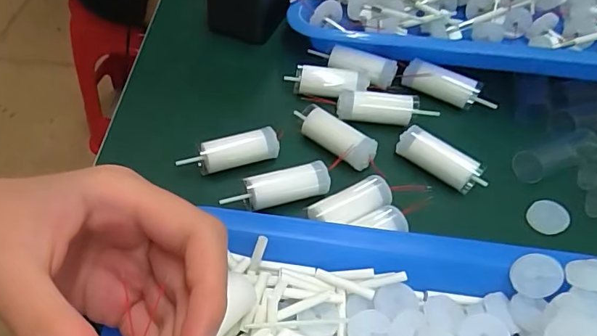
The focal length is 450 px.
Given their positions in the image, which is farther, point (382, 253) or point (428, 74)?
point (428, 74)

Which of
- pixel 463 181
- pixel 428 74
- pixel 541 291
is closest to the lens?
pixel 541 291

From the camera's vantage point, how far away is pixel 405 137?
0.310 m

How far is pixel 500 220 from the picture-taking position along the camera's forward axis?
0.300m

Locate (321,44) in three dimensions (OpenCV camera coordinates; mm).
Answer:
(15, -93, 355)

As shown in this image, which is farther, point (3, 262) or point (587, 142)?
point (587, 142)

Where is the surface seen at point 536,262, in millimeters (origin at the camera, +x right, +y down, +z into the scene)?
(111, 46, 229)

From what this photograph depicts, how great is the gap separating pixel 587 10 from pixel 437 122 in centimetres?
14.3

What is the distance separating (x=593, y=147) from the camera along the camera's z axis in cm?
32.4

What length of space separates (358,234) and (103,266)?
12.8 cm

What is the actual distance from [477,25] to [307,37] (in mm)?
127

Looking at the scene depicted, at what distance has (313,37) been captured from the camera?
1.154ft

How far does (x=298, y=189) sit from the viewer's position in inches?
10.78

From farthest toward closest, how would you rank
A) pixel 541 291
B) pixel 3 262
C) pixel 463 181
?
pixel 463 181 → pixel 541 291 → pixel 3 262

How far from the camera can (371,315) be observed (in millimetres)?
216

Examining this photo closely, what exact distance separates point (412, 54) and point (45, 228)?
0.935 feet

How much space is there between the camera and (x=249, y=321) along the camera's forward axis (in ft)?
0.675

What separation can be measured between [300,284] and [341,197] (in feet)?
0.208

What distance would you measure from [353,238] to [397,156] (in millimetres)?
99

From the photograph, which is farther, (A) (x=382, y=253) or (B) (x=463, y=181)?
(B) (x=463, y=181)

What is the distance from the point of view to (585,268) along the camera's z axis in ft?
0.751

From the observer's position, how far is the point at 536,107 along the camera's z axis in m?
0.341

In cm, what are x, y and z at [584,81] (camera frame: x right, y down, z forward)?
(19.7, -5.8, 35.6)
